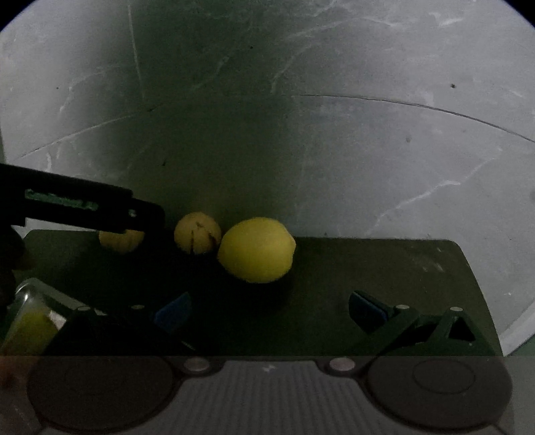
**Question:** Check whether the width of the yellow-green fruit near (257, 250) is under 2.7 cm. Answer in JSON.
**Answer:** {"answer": false}

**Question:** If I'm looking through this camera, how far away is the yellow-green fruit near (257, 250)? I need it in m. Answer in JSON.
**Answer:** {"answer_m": 0.185}

